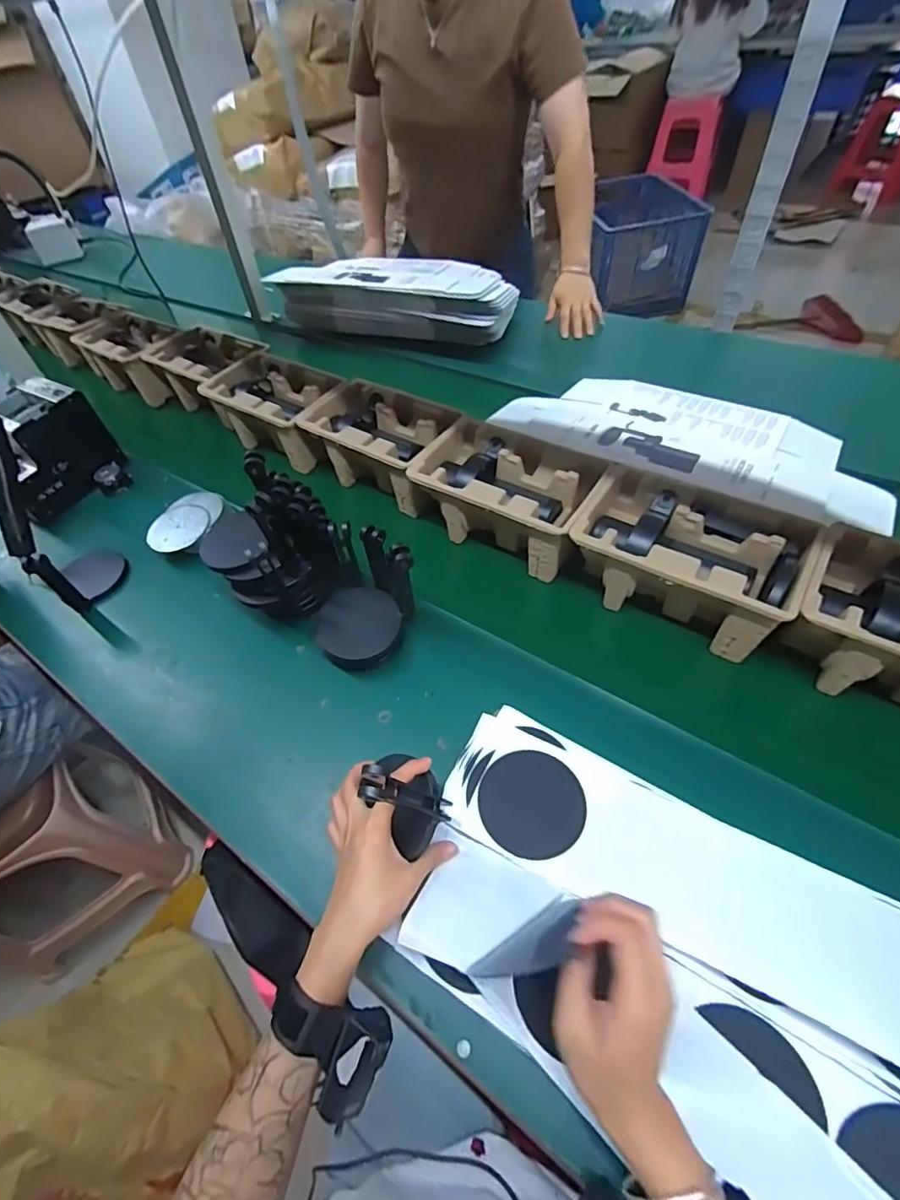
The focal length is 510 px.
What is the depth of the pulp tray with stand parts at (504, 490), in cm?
68.8
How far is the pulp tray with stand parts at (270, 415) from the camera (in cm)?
88.4
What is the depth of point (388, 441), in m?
0.742
